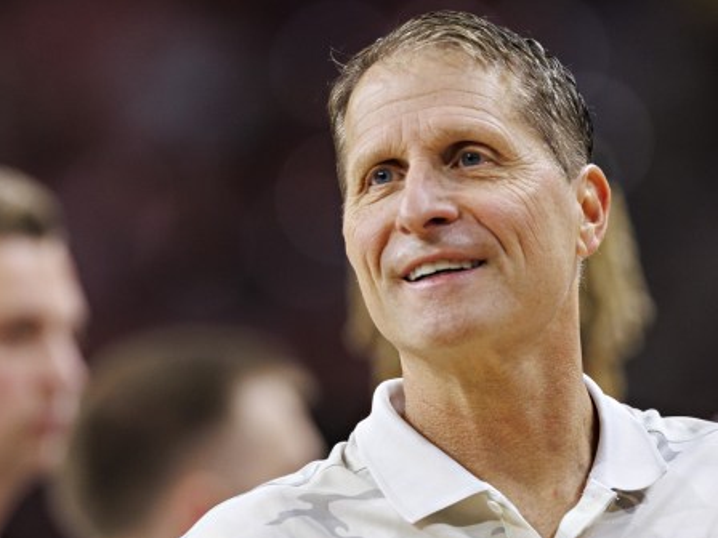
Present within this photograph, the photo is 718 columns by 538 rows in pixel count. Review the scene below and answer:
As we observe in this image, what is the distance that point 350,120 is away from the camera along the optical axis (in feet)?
15.8

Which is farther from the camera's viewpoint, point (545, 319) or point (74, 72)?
point (74, 72)

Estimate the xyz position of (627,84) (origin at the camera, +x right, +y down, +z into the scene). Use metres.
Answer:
(1.29, -0.89, 15.81)

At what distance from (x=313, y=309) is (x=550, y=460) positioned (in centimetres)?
1096

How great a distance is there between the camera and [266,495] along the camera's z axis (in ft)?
14.4

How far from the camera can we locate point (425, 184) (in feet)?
14.7

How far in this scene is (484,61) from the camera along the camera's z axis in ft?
15.4

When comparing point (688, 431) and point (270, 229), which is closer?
point (688, 431)

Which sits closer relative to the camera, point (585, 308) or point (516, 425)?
point (516, 425)

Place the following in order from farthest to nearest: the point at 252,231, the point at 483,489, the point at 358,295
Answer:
the point at 252,231, the point at 358,295, the point at 483,489

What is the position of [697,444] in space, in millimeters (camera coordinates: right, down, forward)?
(500, 259, 4861)

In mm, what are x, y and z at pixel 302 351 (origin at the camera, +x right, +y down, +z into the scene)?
(-266, 386, 15417)

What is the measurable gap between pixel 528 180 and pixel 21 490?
33.3ft

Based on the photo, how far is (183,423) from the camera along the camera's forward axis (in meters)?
9.57

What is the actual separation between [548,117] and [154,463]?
15.6 ft

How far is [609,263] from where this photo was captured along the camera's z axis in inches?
282

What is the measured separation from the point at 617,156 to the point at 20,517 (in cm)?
316

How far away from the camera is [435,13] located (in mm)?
4886

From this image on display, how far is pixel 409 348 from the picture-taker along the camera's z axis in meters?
4.50

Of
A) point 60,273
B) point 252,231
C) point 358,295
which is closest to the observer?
point 358,295

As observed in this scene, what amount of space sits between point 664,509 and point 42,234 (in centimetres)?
491

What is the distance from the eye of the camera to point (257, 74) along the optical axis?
53.5 feet

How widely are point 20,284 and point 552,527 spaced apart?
456 centimetres
